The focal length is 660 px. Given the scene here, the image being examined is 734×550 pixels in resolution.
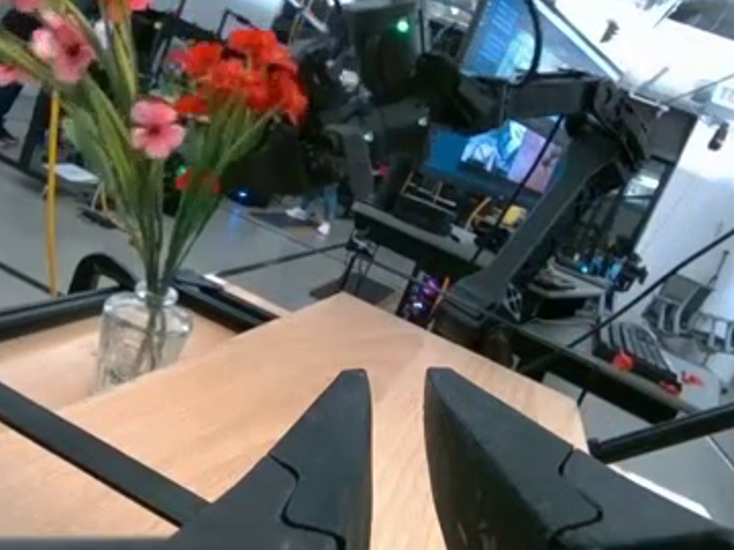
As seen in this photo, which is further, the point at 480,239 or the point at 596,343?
the point at 480,239

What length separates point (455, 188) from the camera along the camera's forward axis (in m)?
1.40

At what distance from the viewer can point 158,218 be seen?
486 millimetres

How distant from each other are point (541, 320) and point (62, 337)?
89.1 cm

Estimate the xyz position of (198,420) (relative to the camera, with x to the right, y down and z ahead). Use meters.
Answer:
(-0.062, 0.053, 0.238)

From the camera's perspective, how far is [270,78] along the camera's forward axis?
0.48m

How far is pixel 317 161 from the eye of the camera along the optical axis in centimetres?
51.0

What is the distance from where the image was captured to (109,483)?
179 millimetres

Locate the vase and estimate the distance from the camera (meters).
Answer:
(143, 333), 0.495 meters

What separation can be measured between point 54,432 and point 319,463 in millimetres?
152

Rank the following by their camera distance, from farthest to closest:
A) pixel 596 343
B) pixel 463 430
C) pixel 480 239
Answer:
pixel 480 239 → pixel 596 343 → pixel 463 430

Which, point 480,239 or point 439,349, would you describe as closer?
point 439,349

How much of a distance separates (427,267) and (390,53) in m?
0.82

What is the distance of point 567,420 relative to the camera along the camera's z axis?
0.42 meters

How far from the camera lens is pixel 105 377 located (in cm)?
50.8

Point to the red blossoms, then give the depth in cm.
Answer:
(251,82), 47.1 cm

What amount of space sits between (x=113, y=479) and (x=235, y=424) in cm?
6.8

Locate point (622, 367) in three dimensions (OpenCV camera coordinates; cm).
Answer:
(44.2, 16.1, 116.8)

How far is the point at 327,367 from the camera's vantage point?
344 mm
